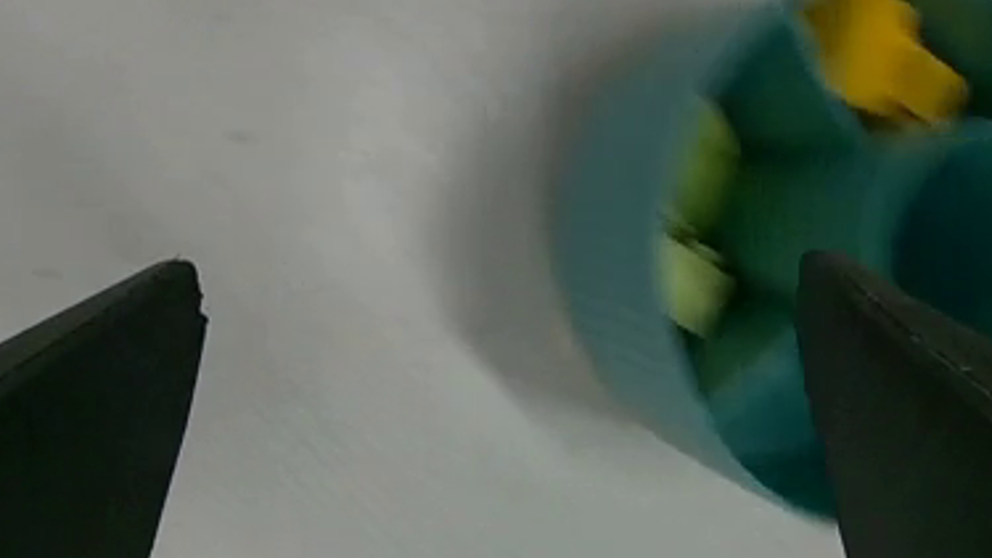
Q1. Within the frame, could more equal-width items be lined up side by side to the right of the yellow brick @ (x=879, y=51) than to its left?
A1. no

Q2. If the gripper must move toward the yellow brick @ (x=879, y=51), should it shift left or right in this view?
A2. right

